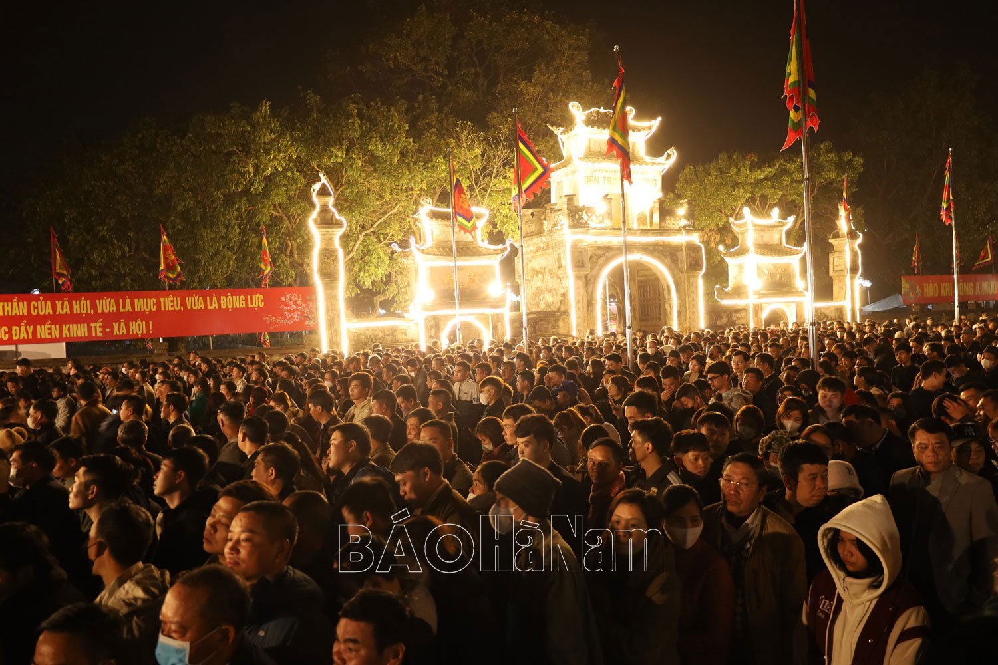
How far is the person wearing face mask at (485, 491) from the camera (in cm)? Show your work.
Edge pixels: (499, 460), (477, 512)
True size ≈ 33.8 cm
Size in the image = √((499 - 477)² + (512 - 460)²) = 56 px
Focal length ≈ 770 px
Depth = focal length × true size / size in the image = 770 × 33.8 / 56 = 464.7 cm
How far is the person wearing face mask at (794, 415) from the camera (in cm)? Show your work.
Edge pixels: (792, 396), (793, 438)
True size ≈ 35.0 cm
Size in the image = √((793 - 792)² + (438 - 396)²) = 42 px
Depth = focal length × true size / size in the image = 770 × 35.0 / 42 = 641.7 cm
